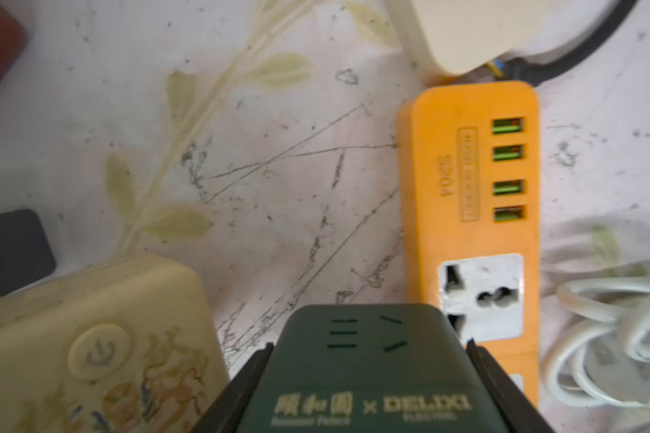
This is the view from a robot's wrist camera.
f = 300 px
- Placing a thin print of this photo face up on a lightbox and looking down, which side would the orange power strip appear on: left or right?
- right
- To set a cup at the far right of the pair in the image, next to which object should it go, the orange power strip or the dark green cube socket?
- the orange power strip
- Pulled directly away from the camera, would the dark green cube socket lead the way ahead of the orange power strip?
- no
